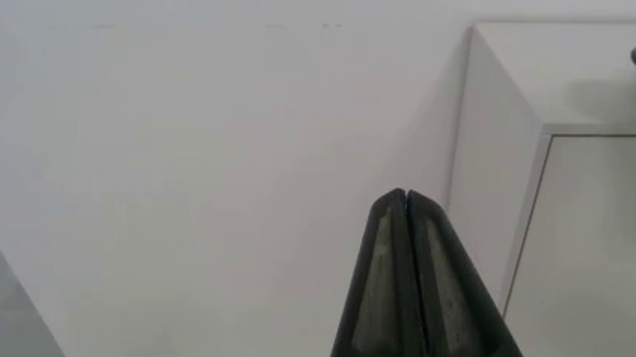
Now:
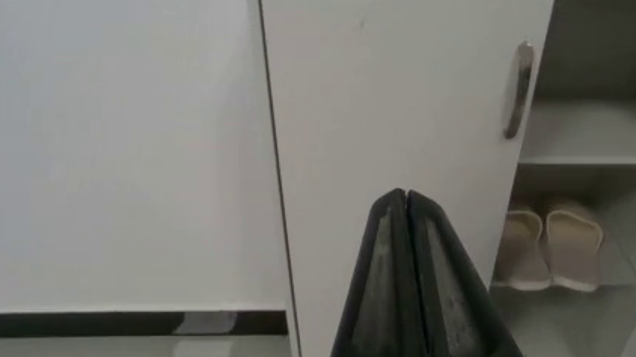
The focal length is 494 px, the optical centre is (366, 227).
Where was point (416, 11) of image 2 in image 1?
out of view
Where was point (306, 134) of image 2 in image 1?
[548, 267]
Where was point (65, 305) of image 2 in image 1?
out of view
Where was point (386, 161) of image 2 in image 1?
[618, 288]
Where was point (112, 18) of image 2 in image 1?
[285, 108]
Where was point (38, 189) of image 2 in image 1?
[175, 263]
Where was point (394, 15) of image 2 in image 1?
out of view
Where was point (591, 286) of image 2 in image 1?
out of view
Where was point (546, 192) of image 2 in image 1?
out of view
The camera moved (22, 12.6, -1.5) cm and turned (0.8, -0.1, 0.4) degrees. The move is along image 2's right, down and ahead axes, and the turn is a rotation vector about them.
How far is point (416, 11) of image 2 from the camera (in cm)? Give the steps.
Match in image 1: out of view, so can't triangulate
Estimated depth ≈ 39.5 cm
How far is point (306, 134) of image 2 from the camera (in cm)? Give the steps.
Match in image 1: (548, 267)
Lens distortion: small
Without the rotation = (548, 267) rotated by (-0.8, 0.1, -0.4) degrees = (550, 273)
Disparity in x = 550 - 306 = 244 px
Pixels from centre = 550 - 366 = 184 px
Depth = (focal length · move right - pixels from centre · move ahead) / disparity = (494 · 22 - 184 · (-1.5)) / 244 = (10868 - (-276)) / 244 = 11144 / 244 = 45.7 cm
